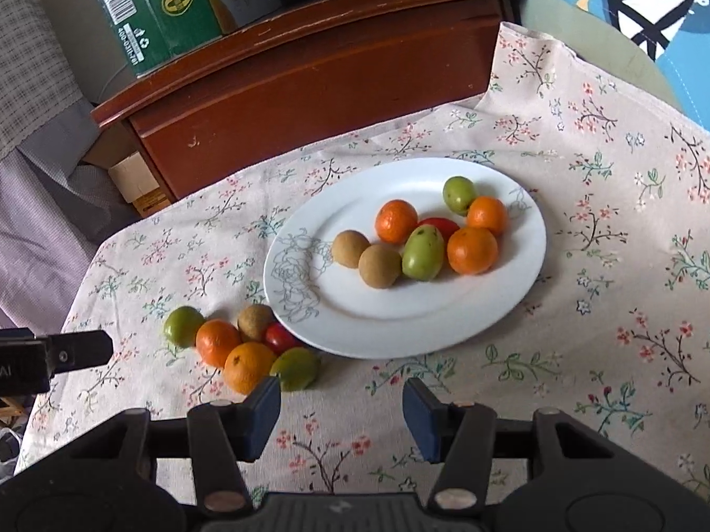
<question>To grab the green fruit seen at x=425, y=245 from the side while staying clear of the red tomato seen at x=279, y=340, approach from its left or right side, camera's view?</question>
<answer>right</answer>
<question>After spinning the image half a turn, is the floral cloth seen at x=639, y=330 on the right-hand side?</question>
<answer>no</answer>
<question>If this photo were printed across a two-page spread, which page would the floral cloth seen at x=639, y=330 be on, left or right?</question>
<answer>right</answer>
